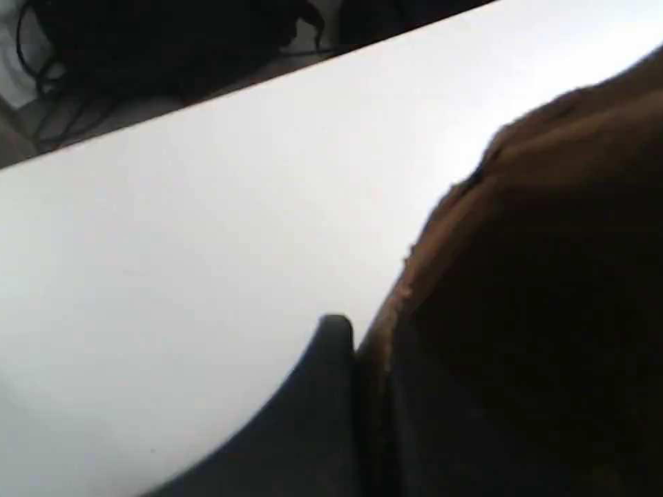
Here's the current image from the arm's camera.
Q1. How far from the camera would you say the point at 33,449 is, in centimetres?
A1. ~30.7 cm

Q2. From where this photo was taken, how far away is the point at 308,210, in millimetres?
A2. ~382 mm

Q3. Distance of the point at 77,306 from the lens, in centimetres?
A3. ~33.2 cm

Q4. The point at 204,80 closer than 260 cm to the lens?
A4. yes

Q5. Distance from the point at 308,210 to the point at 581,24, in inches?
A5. ~11.4 in

